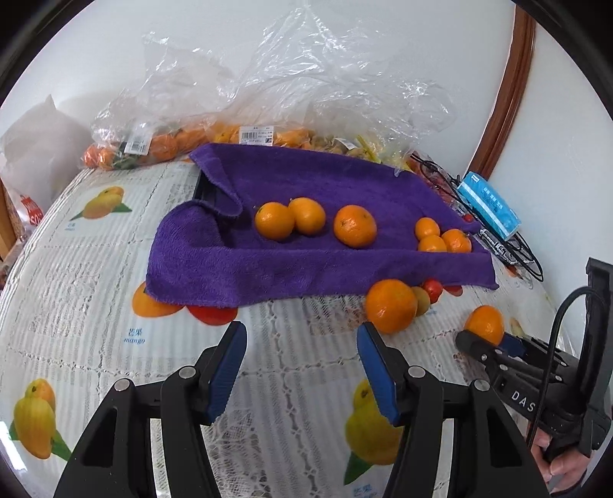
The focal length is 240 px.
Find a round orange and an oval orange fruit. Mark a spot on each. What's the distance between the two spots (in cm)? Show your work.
Round orange: at (273, 220), depth ≈ 18.7 cm
Oval orange fruit: at (309, 215), depth ≈ 20.3 cm
Offset in the image plane ≈ 3.1 cm
Depth offset = 20.3 - 18.7 = 1.6 cm
Total distance = sqrt(offset in the image plane^2 + depth offset^2) = sqrt(3.1^2 + 1.6^2) = 3.5 cm
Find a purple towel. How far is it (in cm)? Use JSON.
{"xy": [209, 256], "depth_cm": 13.5}
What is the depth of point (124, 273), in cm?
15.0
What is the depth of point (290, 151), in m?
0.291
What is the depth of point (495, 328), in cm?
14.5
